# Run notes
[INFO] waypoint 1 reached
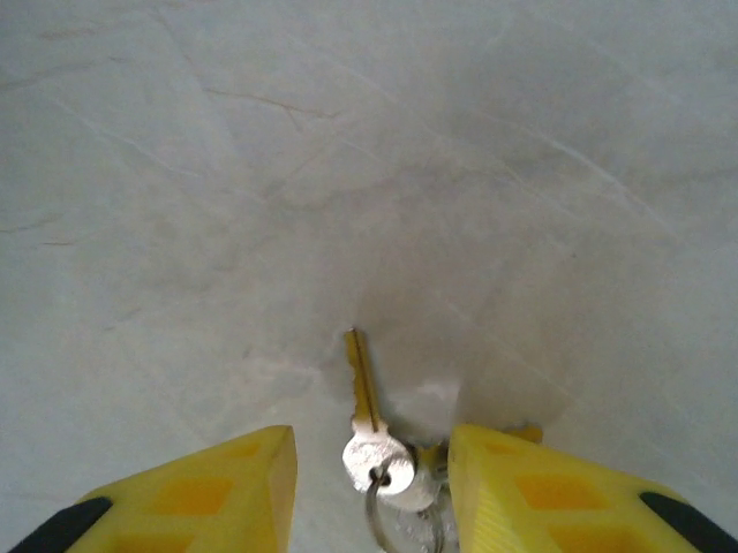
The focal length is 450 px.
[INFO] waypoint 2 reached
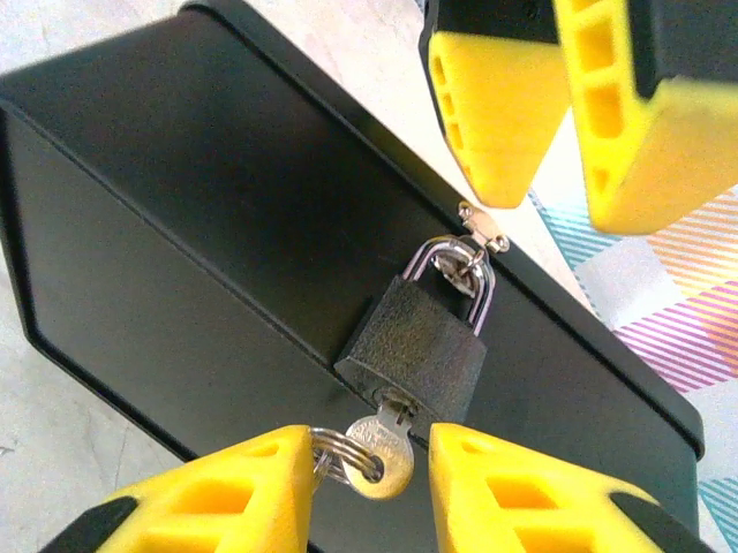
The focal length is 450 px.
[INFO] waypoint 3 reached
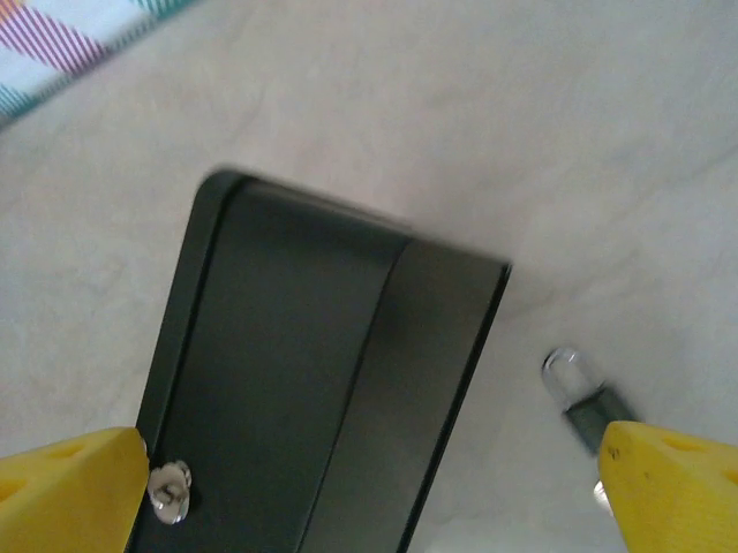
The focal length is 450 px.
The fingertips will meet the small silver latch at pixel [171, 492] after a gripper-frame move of 7 cm left, 7 cm down and 5 cm forward.
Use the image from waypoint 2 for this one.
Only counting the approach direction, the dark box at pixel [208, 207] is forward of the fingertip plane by 4 cm.
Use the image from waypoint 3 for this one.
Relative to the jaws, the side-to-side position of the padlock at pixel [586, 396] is 12 cm right.
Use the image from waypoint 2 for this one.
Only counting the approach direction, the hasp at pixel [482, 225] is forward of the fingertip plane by 8 cm.
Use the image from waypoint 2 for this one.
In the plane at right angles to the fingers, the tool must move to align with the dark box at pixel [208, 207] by 4 cm left and 4 cm up.
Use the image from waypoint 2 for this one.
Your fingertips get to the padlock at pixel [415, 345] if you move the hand 1 cm right, 1 cm up and 3 cm forward.
